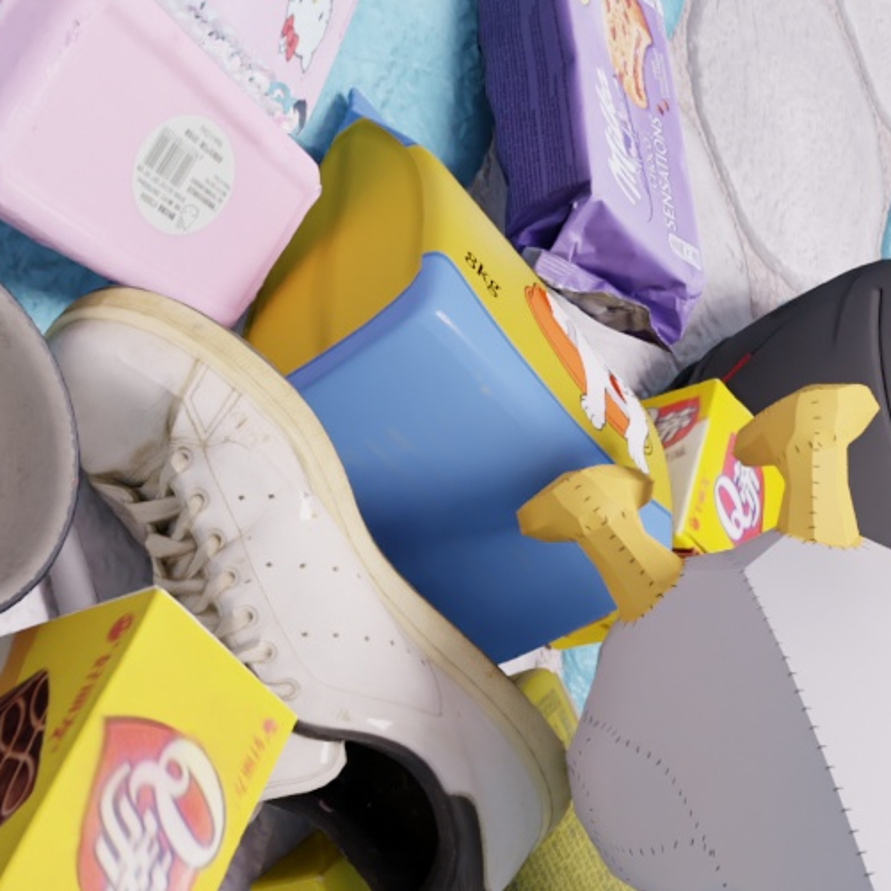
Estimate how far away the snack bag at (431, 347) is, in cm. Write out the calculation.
Endpoints: (326, 151), (671, 539)
Real size ≈ 20.7 cm
Size in the image = sqrt((671 - 326)^2 + (539 - 151)^2) = 519 px
Focal length ≈ 1630 px
Distance = focal length * real size / size in the image = 1630 * 20.7 / 519 = 65.0 cm
